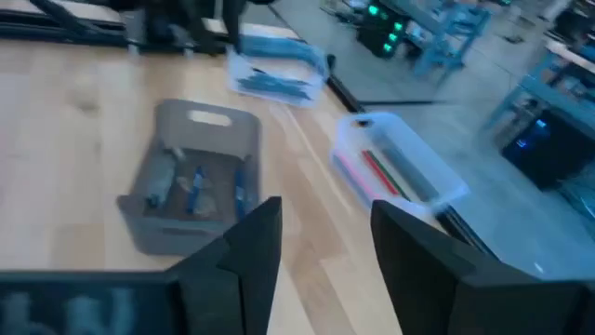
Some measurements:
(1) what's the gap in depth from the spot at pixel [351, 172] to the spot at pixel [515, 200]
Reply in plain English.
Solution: Behind the spot at pixel [351, 172], at a greater camera distance, sits the spot at pixel [515, 200], by 169 centimetres.
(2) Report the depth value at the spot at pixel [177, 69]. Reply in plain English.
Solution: Looking through the camera, the spot at pixel [177, 69] is about 60 centimetres away.
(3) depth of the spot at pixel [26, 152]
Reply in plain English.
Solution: The distance from the camera to the spot at pixel [26, 152] is 38 centimetres.
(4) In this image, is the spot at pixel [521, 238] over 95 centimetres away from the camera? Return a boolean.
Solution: true
